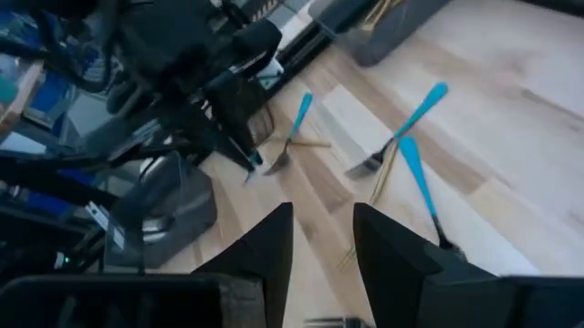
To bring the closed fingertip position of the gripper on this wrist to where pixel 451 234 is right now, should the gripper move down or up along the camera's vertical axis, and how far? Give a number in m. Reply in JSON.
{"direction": "down", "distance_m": 0.052}

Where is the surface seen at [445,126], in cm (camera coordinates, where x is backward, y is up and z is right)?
(-35.6, 4.7, 17.8)

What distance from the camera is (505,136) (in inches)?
12.33

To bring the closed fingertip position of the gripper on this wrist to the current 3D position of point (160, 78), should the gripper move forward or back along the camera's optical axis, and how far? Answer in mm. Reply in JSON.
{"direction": "forward", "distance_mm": 109}

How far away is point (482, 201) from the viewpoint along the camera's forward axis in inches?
11.71

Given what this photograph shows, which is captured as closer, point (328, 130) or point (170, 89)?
point (170, 89)

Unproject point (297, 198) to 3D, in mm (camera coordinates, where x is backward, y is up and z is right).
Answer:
(-434, -47, -1)

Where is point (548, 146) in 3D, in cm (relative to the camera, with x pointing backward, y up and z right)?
(-28.6, 1.9, 24.4)

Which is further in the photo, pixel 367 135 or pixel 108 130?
pixel 367 135

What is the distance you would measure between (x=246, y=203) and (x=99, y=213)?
1.043 feet

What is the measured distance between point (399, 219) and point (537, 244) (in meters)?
0.124

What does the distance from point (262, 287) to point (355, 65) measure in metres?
0.487

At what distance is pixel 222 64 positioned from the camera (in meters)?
0.240

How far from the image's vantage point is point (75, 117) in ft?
3.611

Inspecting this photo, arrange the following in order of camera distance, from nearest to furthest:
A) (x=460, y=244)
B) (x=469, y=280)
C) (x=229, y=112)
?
(x=469, y=280) < (x=229, y=112) < (x=460, y=244)

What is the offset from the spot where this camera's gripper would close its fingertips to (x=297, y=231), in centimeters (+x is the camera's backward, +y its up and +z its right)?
(-29.7, -7.2, -1.1)

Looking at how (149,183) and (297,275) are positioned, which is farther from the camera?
(149,183)

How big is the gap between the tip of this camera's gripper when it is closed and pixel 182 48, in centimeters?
16.7

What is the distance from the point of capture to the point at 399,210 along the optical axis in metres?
0.341

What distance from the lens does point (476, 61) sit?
371 mm

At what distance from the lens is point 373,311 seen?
0.282ft

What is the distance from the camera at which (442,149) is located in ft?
1.130

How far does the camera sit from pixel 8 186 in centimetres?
48.6

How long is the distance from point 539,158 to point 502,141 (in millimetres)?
37

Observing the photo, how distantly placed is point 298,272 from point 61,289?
1.191 ft

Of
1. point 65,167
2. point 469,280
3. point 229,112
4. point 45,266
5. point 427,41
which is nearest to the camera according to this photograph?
point 469,280

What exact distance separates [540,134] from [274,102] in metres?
0.411
